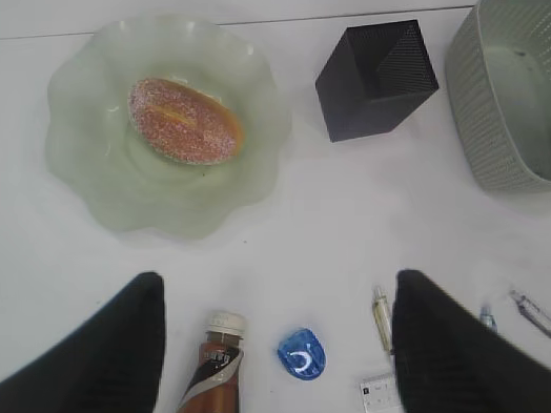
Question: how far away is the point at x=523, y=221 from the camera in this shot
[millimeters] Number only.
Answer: 563

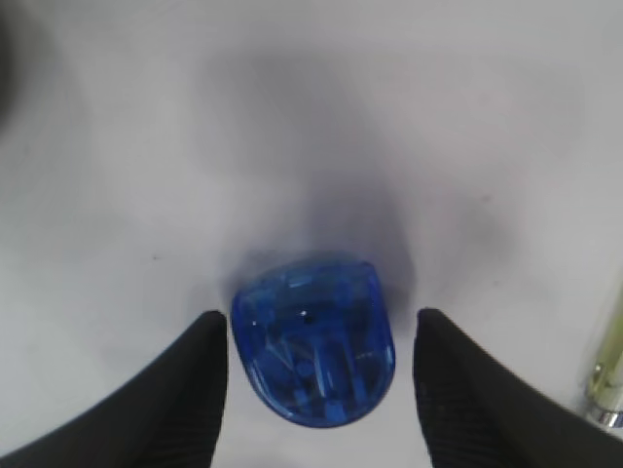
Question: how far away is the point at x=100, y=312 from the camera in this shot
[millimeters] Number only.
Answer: 127

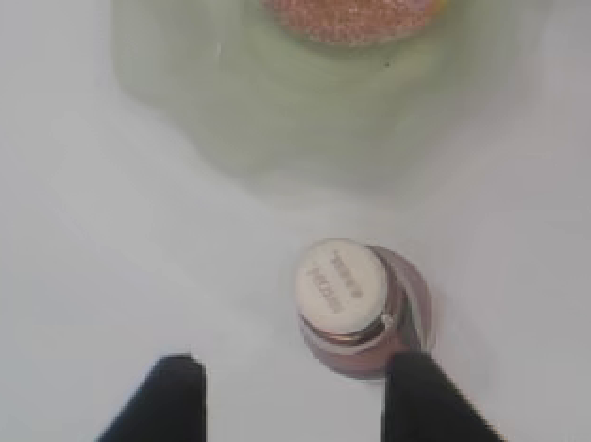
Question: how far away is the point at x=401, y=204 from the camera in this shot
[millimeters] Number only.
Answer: 483

